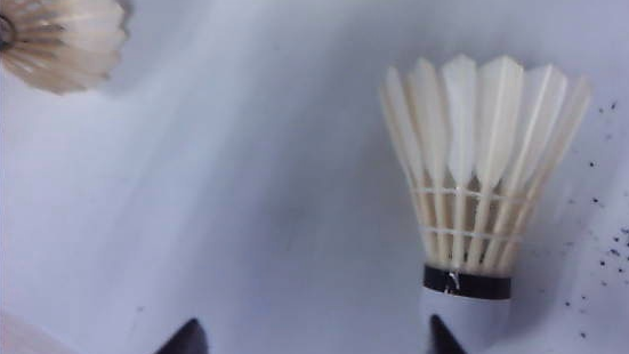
If a plan requires the badminton ball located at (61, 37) to be left of the gripper in the camera view, is that requirement met? Answer: yes
Hand placement for shoving the badminton ball away from the gripper: right or left side of it, from the camera's view? Answer: right
